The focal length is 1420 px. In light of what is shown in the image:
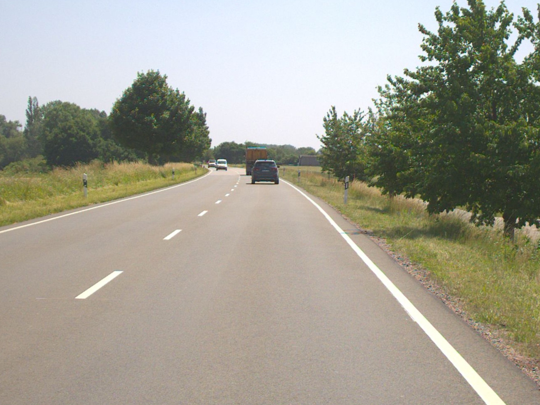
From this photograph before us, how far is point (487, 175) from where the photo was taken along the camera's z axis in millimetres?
31957

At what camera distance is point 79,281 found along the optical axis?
1769cm

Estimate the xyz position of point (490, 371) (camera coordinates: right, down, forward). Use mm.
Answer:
(1611, 1223, 10385)

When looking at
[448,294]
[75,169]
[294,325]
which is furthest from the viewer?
[75,169]

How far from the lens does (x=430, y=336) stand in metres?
12.4

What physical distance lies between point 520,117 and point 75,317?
19.5 meters

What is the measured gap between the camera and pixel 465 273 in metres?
20.1

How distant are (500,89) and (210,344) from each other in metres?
21.2

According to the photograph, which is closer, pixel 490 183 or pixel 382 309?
pixel 382 309

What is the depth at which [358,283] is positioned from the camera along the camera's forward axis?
1758cm

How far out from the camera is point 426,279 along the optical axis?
18.4 meters

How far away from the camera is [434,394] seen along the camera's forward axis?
9406 mm

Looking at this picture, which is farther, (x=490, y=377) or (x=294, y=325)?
(x=294, y=325)

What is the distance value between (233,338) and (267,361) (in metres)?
1.46

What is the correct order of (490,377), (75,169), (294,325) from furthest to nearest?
(75,169)
(294,325)
(490,377)

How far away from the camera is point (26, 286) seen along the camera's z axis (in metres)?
16.8

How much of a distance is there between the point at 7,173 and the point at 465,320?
109 feet

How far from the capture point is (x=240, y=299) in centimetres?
1554

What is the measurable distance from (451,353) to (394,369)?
0.86 m

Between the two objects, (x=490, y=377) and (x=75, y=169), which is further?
(x=75, y=169)

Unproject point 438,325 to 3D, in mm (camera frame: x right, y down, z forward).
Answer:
(1564, 1136, 13198)

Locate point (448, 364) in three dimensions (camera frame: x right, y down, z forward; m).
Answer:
(1.35, 1.21, 10.73)

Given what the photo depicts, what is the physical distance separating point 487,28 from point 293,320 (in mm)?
19283
